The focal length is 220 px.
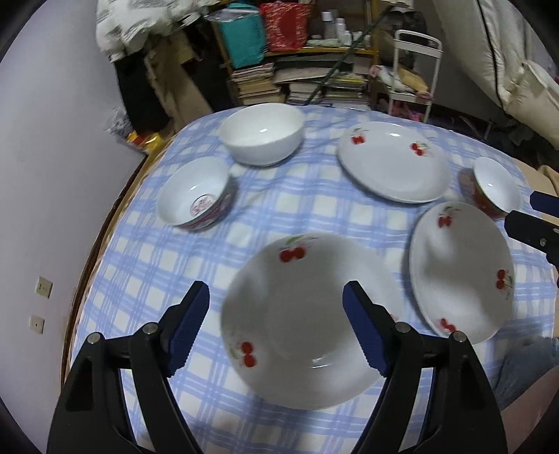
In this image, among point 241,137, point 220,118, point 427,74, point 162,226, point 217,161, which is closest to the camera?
point 217,161

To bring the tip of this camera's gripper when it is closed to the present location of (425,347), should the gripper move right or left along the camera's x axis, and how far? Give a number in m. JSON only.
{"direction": "right", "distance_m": 0.057}

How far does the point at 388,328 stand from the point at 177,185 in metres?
0.315

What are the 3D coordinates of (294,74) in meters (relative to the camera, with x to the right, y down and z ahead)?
(0.087, -0.723, 0.833)

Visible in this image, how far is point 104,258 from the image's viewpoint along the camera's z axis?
319 mm

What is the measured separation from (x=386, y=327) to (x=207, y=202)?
0.946ft

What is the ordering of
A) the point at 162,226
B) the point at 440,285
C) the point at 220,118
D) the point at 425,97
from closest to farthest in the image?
the point at 440,285 < the point at 162,226 < the point at 220,118 < the point at 425,97

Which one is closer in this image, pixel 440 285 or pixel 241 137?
pixel 440 285

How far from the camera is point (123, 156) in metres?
0.924

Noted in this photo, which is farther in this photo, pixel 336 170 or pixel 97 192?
pixel 97 192

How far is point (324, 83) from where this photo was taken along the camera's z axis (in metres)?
0.826

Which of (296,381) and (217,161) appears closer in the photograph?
(296,381)

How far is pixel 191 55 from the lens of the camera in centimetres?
71.8

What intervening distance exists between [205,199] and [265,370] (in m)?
0.246

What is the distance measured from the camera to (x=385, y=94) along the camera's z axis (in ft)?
2.967

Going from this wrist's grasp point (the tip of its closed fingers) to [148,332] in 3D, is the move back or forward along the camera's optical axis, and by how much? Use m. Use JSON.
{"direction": "back", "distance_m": 0.067}

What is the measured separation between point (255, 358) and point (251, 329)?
0.033 meters

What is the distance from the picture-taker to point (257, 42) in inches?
26.02

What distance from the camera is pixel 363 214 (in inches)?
10.28

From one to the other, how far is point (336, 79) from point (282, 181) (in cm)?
84.6

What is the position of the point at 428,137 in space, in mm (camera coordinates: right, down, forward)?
(296, -175, 316)

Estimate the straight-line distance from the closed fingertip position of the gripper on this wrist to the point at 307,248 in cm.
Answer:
10.7

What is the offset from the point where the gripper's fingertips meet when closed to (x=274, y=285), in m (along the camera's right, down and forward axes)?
(-0.002, 0.029, 0.100)

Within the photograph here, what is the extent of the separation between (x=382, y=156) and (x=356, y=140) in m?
0.053

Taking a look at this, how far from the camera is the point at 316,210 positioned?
27.0cm

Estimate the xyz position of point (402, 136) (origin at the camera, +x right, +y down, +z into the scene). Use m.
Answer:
(0.228, -0.164, 0.316)

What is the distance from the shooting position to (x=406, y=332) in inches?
2.51
